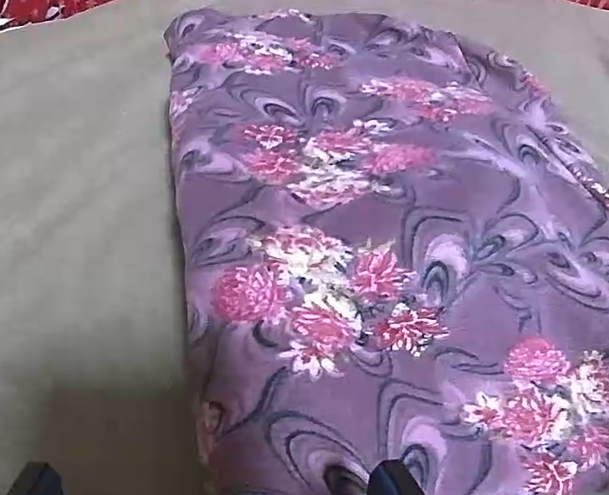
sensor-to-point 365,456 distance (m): 0.138
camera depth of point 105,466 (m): 0.157
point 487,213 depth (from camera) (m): 0.181
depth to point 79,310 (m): 0.196
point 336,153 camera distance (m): 0.211
